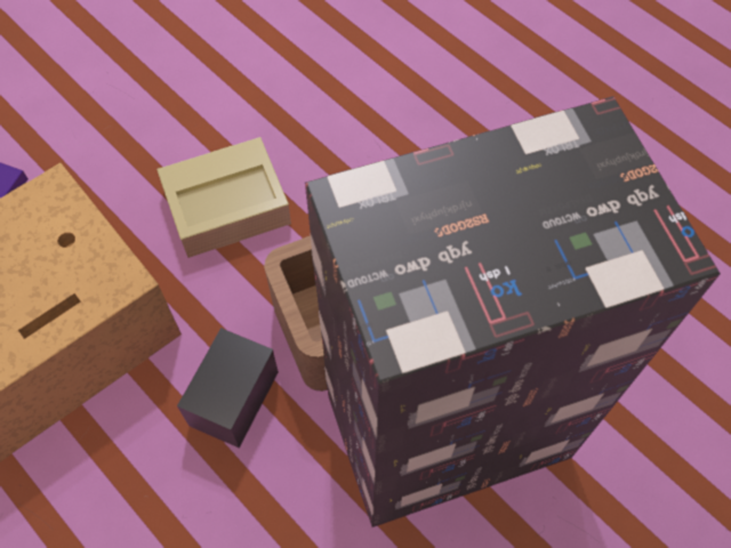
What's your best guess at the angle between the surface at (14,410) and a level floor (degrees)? 90
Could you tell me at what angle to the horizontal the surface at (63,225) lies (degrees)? 0
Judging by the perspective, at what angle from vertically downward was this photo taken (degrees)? 28
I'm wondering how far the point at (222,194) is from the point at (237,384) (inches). 5
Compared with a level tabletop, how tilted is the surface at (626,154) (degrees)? 0
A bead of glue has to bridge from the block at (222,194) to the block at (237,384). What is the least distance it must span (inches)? 3
